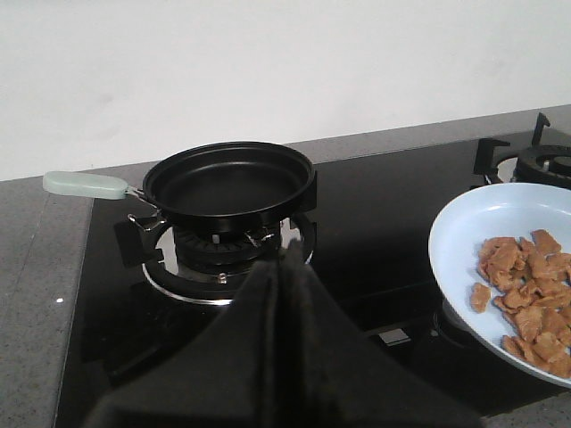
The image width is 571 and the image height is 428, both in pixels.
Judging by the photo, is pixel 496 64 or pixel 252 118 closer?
pixel 252 118

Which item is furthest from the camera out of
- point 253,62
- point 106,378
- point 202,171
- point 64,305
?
point 253,62

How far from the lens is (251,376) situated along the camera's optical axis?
6.4 cm

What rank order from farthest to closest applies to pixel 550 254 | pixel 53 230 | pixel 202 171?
pixel 53 230 > pixel 202 171 > pixel 550 254

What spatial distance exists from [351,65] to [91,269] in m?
0.482

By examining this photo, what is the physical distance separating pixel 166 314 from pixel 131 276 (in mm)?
71

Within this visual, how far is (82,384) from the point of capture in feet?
1.062

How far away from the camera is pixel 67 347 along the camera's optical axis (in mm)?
358

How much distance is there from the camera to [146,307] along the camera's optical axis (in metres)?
0.393

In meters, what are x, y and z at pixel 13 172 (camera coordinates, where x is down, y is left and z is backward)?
(-0.031, 0.392, -0.634)

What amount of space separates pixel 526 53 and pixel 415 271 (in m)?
0.566

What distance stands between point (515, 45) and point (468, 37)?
0.328ft

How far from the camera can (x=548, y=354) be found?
0.283 metres

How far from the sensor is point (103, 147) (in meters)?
0.654

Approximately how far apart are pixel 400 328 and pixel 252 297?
0.298 metres

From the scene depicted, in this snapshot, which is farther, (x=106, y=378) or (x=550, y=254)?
(x=550, y=254)

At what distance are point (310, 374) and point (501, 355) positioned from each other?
0.859 ft

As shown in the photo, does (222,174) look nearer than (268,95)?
Yes

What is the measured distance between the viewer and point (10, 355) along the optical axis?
353 millimetres

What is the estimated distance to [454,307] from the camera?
304 millimetres

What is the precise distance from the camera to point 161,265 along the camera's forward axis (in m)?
0.423

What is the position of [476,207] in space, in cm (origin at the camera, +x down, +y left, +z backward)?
(1.1, -16.6, -38.4)

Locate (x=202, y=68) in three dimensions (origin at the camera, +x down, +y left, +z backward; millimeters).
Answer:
(-183, 122, -636)
